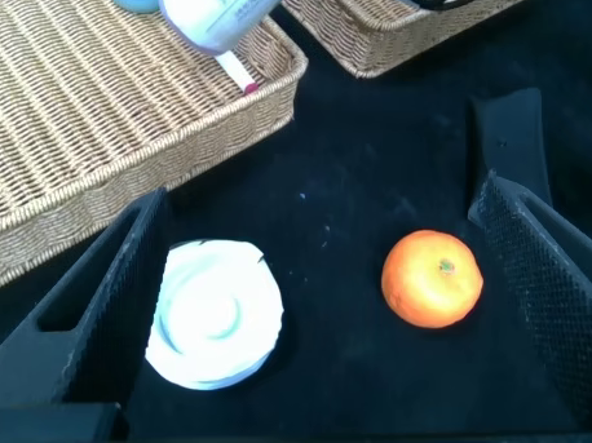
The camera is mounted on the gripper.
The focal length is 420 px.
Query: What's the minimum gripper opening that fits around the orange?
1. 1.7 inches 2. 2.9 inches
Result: 2
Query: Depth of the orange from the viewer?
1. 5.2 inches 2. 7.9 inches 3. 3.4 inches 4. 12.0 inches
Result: 4
